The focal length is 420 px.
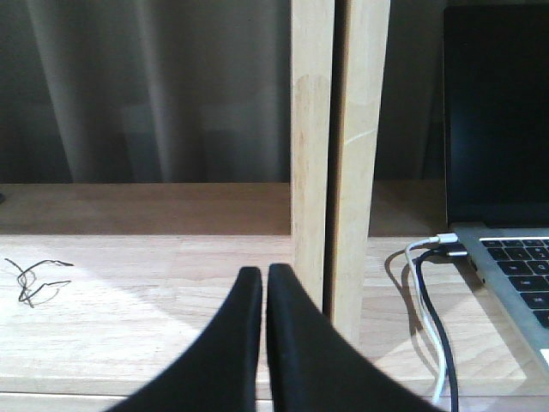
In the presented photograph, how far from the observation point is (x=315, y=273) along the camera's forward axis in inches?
9.52

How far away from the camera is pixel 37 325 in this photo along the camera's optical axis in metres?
0.33

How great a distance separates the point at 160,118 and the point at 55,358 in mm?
377

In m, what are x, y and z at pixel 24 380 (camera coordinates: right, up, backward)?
(-0.163, -0.131, -0.290)

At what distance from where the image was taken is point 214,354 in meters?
0.07

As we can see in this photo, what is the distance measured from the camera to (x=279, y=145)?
621 millimetres

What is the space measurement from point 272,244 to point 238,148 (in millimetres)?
246

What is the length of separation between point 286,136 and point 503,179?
0.28 m

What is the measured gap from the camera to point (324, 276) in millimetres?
258

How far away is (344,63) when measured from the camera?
0.19 meters

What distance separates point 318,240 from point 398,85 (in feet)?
1.28

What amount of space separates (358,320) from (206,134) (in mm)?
416

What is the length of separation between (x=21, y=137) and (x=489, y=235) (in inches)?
24.80

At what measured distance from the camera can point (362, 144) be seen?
20.9 cm

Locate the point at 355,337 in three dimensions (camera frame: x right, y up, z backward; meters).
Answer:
(0.057, -0.095, -0.269)

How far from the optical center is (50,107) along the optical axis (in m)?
0.61

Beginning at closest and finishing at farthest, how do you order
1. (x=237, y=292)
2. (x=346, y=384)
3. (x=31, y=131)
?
1. (x=346, y=384)
2. (x=237, y=292)
3. (x=31, y=131)

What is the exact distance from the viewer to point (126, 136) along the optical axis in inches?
24.52

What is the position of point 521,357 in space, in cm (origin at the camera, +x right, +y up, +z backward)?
(17.4, -11.5, -29.0)

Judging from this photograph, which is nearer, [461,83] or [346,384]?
[346,384]

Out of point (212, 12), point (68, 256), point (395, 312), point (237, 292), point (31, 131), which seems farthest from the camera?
point (31, 131)

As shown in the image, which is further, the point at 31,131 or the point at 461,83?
the point at 31,131

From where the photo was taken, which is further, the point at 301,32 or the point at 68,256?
the point at 68,256
